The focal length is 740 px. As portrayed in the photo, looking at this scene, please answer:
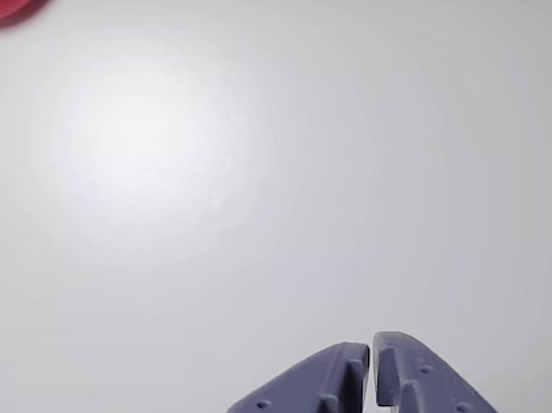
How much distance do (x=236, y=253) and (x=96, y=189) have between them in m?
0.068

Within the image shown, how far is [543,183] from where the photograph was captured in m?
0.309

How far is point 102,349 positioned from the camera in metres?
0.304

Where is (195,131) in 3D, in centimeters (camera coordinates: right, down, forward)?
(-3.5, -3.2, 31.4)

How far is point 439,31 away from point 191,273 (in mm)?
154

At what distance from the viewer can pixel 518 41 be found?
31.7 centimetres

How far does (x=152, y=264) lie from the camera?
0.308 m

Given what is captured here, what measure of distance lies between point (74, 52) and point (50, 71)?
0.047 ft

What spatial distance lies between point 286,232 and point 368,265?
3.7cm

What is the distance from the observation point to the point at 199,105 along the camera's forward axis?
316mm

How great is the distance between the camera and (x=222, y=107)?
1.034 feet

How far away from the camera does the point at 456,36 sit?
0.318 meters

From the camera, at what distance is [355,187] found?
310 mm

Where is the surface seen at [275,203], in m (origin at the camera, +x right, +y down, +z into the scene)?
(0.000, -0.001, 0.309)

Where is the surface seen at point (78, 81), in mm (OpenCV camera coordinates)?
(-91, -57, 320)

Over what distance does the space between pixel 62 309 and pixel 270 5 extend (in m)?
0.164

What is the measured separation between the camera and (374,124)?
1.027 ft

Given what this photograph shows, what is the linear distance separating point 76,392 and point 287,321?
3.91 inches
